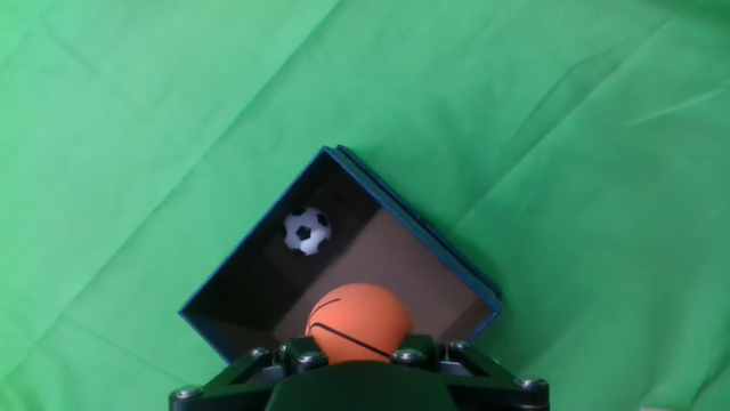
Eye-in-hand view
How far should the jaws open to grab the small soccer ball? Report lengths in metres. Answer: 0.032
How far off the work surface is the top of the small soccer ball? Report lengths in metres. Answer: 0.041
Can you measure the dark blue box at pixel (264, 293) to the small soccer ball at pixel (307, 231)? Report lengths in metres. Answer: 0.072
